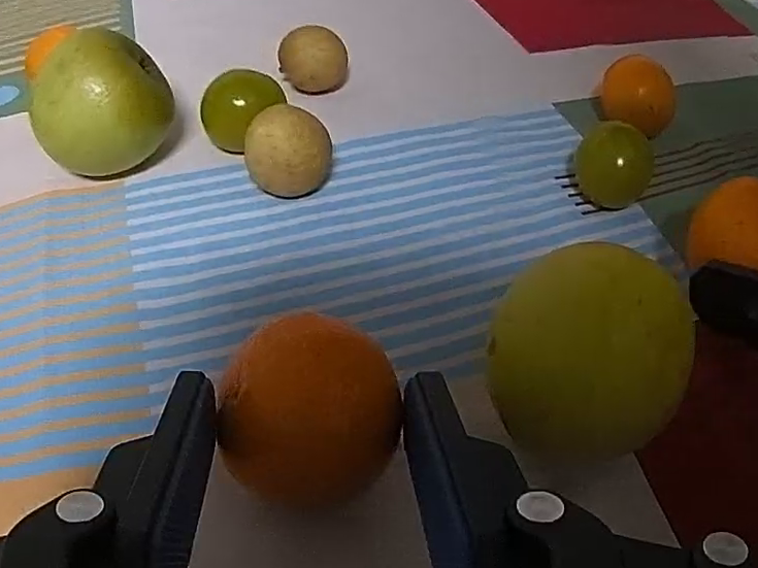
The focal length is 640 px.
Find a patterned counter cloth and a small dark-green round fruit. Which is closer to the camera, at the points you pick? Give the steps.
Patterned counter cloth: pixel (28, 270), depth ≈ 18.3 cm
Small dark-green round fruit: pixel (241, 110), depth ≈ 20.6 cm
Depths: 18.3 < 20.6
Closer: patterned counter cloth
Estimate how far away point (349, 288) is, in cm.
17.9
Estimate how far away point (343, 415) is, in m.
0.109
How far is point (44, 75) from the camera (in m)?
0.189
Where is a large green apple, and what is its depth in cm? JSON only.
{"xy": [102, 105], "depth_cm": 18.6}
